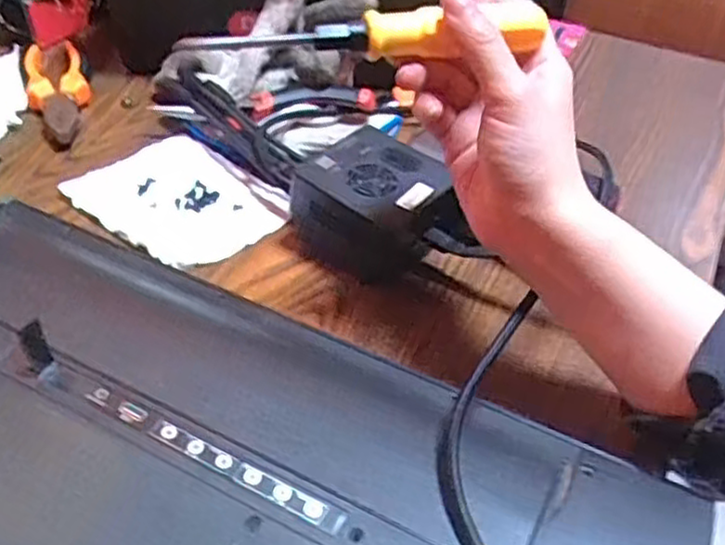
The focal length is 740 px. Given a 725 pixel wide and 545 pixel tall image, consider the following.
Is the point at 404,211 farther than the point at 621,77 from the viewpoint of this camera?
No

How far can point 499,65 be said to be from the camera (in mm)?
309

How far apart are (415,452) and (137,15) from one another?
429 mm

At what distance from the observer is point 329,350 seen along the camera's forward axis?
37.6 centimetres

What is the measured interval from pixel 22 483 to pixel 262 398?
0.100m

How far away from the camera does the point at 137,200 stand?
0.487 meters

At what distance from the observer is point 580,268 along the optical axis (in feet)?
1.029

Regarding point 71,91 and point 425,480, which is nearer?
point 425,480

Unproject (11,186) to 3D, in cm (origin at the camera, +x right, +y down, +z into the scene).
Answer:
(-23.0, -5.7, 48.8)

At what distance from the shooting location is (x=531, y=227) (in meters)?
0.316

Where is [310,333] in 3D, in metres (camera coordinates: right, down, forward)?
(-0.027, 0.032, 0.388)

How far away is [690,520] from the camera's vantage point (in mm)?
295

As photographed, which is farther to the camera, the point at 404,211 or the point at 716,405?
the point at 404,211

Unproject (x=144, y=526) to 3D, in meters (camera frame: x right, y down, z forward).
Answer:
(-0.074, 0.087, 0.252)

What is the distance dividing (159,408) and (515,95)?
199mm

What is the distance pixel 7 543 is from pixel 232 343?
0.460 ft

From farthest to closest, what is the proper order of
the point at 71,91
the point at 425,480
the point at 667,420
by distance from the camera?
the point at 71,91 → the point at 667,420 → the point at 425,480

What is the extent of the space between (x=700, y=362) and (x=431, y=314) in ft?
0.526

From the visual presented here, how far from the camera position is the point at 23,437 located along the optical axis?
10.78 inches

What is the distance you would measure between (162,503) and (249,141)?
29.8 centimetres

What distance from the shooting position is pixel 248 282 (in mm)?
444

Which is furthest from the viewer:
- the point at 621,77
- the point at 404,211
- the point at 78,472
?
the point at 621,77

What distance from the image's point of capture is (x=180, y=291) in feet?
1.311
